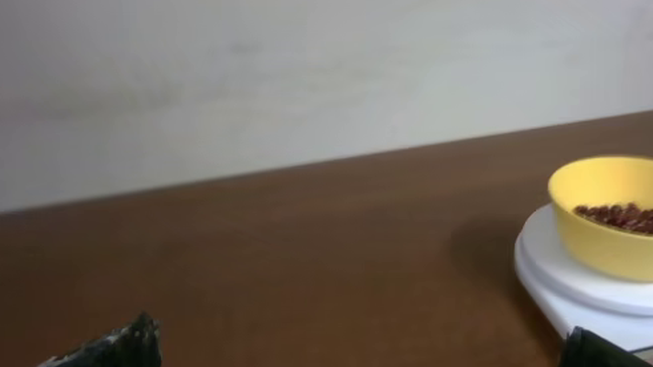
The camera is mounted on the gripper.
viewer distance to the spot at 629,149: 53.4 centimeters
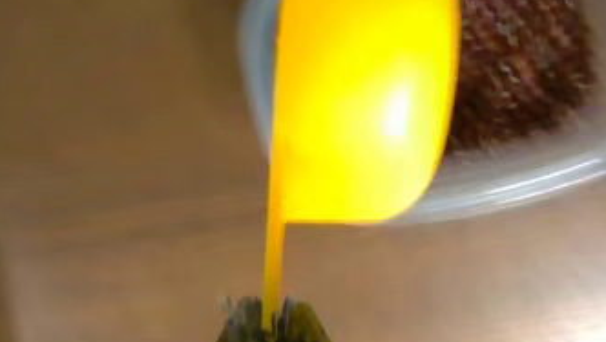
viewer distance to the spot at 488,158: 27.2 centimeters
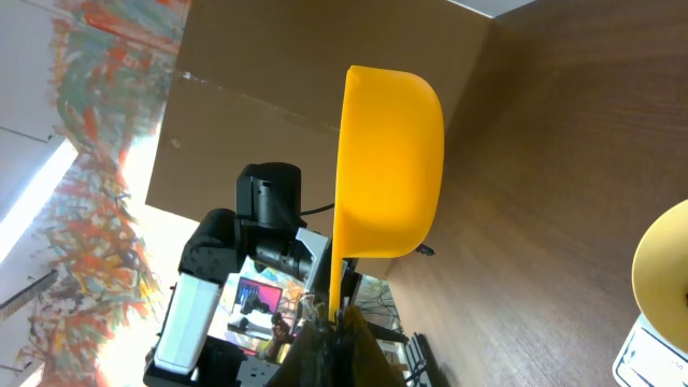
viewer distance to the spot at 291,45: 91.2 centimeters
